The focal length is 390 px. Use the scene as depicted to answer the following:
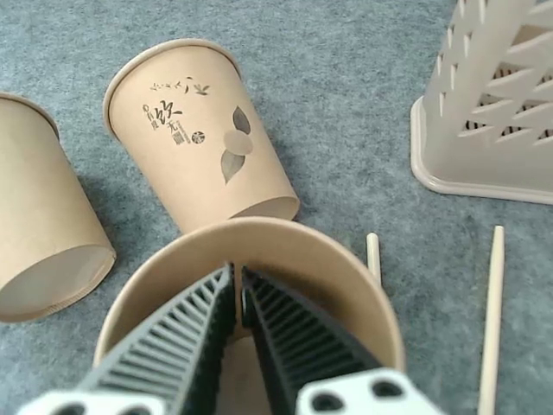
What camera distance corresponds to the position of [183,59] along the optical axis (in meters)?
0.18

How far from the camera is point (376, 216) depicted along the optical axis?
21.2 centimetres

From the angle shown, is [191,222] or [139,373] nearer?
[139,373]

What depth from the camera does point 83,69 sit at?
11.01 inches

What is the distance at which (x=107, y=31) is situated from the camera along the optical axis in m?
0.30

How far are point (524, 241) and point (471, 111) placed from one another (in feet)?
0.26

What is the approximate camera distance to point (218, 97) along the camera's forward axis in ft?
0.57

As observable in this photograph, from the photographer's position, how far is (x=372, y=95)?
255mm

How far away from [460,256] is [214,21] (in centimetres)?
24.0

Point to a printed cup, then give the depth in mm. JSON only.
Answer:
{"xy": [200, 147], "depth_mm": 163}

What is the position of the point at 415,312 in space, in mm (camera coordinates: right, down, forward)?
(67, 50, 187)

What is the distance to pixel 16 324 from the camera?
0.639 feet

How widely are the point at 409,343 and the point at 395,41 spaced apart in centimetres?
20.7

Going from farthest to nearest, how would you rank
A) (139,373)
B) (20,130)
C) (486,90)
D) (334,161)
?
(334,161) > (20,130) > (486,90) > (139,373)

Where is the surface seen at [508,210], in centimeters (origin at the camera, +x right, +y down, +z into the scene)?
(12.5, 0.1, 21.0)

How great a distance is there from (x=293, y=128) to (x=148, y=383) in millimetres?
190

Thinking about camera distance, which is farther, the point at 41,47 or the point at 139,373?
the point at 41,47

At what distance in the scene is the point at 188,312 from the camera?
103 millimetres

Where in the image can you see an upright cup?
(302, 269)
